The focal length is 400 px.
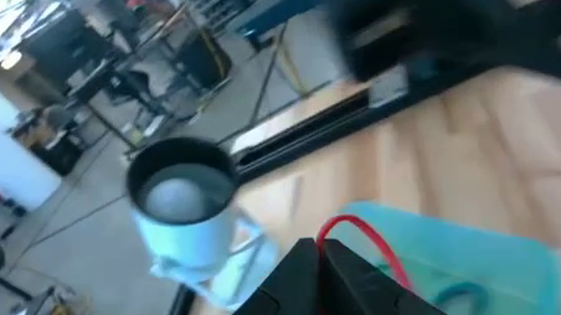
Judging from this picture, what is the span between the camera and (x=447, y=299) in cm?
31.4

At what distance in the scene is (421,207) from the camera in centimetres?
40.6

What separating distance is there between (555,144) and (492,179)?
0.201ft

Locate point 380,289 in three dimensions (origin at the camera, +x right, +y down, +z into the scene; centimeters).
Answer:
(1.9, 2.5, 7.3)

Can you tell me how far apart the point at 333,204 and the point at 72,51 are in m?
4.037

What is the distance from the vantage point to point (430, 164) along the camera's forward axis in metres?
0.445

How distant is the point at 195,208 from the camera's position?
0.393m

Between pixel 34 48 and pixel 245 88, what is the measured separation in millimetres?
1951

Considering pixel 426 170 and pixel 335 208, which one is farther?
pixel 335 208

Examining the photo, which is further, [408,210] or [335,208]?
[335,208]

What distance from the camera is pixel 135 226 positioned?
3.036 m

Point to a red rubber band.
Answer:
(360, 238)

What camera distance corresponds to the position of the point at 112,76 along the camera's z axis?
3.844 metres

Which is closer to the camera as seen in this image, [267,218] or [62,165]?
[267,218]

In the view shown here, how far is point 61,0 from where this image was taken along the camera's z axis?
3.985 meters

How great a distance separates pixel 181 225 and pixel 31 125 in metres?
4.894

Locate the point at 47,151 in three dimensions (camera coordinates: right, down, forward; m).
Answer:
(-2.741, -0.062, 4.737)

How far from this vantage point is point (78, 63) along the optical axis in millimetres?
3895
